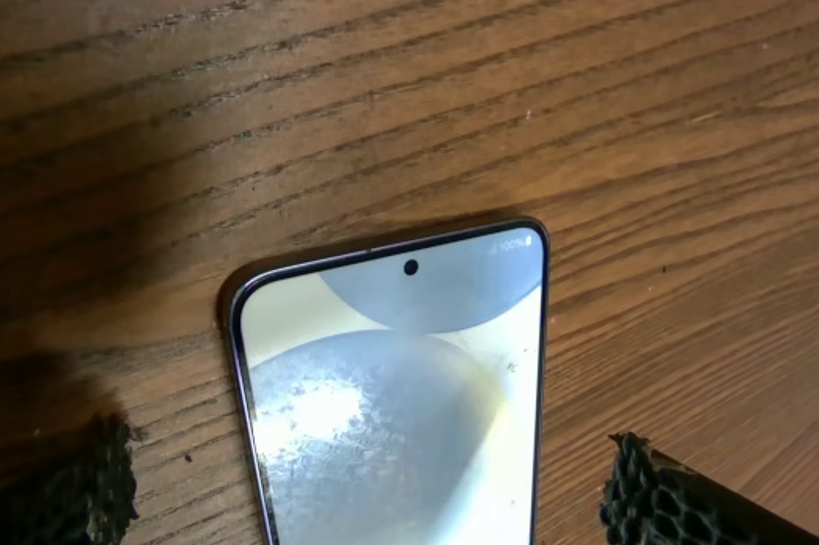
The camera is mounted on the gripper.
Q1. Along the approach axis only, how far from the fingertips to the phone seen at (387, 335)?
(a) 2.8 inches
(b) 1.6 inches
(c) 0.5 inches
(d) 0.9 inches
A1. d

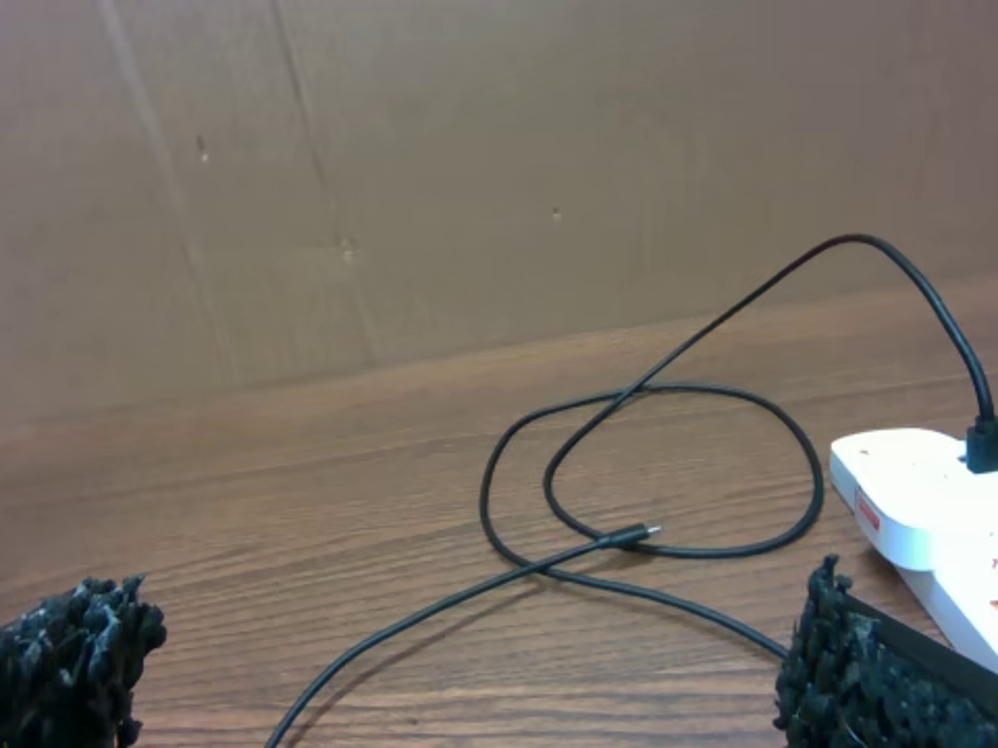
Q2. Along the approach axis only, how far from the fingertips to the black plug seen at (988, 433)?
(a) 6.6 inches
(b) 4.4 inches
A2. a

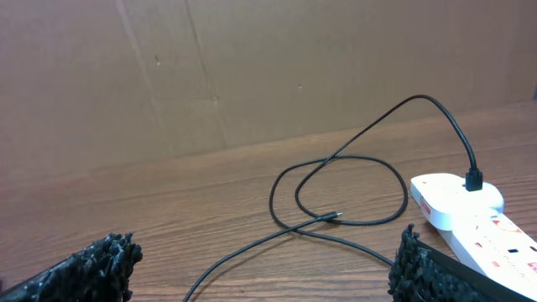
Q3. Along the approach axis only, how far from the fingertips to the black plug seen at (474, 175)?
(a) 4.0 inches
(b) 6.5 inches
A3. b

